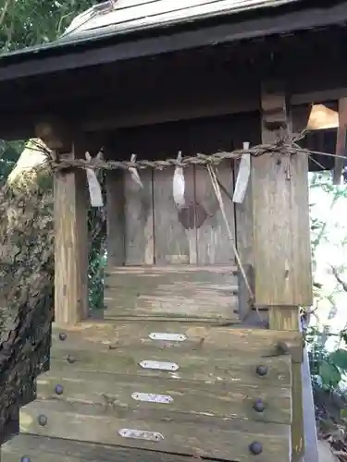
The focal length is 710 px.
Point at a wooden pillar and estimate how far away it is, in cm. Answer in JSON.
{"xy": [69, 237], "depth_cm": 189.3}
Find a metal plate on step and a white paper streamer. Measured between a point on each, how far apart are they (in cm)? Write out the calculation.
Metal plate on step: at (141, 434), depth ≈ 168.7 cm
White paper streamer: at (242, 176), depth ≈ 169.2 cm
Gap across the image ≈ 65.6 cm
Depth gap = 169.2 - 168.7 = 0.5 cm
Straight-line distance = √(gap across the image² + depth gap²) = √(65.6² + 0.5²) = 65.6 cm
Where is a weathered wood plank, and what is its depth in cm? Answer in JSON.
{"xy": [169, 388], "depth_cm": 170.4}
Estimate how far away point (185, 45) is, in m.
1.518
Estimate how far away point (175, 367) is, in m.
1.712
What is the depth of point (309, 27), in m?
1.444
